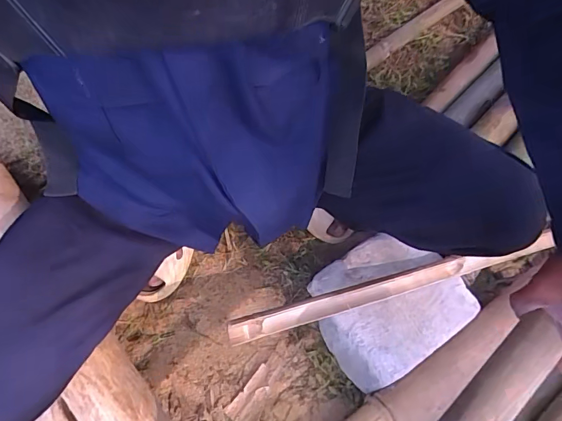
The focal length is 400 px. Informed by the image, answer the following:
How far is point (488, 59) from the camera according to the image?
2.830 ft

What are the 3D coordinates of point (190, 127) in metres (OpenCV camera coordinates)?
(-0.069, -0.064, 0.305)

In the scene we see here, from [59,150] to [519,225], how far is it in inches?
20.99

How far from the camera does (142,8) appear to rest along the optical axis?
0.21 m

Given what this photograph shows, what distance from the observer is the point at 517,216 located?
473 mm

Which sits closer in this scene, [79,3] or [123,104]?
[79,3]

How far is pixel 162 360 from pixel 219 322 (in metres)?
0.11

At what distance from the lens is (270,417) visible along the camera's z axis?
624 millimetres

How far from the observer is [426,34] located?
0.99m

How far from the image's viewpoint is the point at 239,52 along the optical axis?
0.27m

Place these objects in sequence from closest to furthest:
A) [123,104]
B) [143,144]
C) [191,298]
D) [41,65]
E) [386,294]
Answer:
1. [41,65]
2. [123,104]
3. [143,144]
4. [386,294]
5. [191,298]

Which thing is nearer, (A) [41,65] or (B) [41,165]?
(A) [41,65]

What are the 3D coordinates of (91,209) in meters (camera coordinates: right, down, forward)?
(-0.215, -0.001, 0.453)

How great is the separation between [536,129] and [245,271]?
51.0cm

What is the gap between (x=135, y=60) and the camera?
10.00 inches

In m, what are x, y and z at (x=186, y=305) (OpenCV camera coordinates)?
(-0.168, 0.169, 0.712)

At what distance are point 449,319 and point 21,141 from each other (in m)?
0.89

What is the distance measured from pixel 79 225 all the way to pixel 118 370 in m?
0.23

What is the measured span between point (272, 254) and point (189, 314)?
0.18 m

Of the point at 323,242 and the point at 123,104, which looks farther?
the point at 323,242

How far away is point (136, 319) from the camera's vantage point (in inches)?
27.19

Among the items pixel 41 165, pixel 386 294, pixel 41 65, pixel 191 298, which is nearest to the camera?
pixel 41 65

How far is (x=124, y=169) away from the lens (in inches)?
15.95
